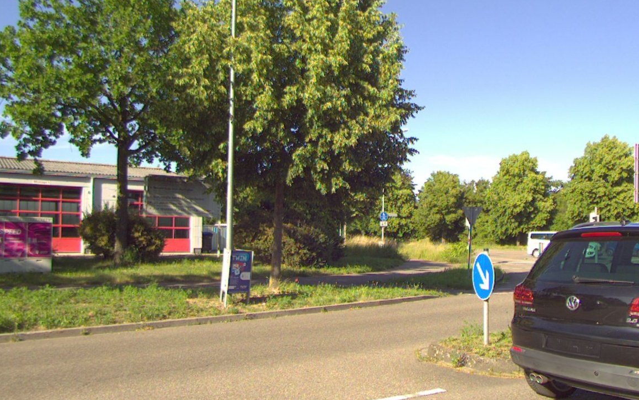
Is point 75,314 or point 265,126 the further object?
point 265,126

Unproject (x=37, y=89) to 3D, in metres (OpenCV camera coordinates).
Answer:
(-8.28, -3.11, 16.42)

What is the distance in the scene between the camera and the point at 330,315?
417 inches

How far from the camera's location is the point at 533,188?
68459 mm

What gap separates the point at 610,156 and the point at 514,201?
1179 centimetres

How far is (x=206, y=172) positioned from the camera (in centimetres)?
1441

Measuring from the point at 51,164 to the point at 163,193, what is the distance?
36.5 ft

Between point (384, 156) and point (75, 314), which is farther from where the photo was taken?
point (384, 156)

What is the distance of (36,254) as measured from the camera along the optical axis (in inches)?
661

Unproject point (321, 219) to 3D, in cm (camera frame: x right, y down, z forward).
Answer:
(13, 85, 2411)

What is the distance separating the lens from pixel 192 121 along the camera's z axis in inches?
487

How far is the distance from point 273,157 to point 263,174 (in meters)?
0.48

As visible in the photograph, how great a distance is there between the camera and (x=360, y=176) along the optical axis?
45.0 feet

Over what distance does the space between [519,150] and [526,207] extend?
24.0 feet

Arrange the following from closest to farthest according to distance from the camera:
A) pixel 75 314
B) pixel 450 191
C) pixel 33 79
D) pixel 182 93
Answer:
pixel 75 314
pixel 182 93
pixel 33 79
pixel 450 191

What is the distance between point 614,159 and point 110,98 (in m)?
55.9

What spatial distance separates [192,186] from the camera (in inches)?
913

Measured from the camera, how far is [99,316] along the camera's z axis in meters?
9.82

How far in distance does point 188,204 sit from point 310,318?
554 inches

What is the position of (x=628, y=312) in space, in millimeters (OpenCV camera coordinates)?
(2310, 808, 4007)

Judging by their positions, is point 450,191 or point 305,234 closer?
point 305,234

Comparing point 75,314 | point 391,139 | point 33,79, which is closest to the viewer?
point 75,314

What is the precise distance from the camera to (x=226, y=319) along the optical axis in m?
10.2
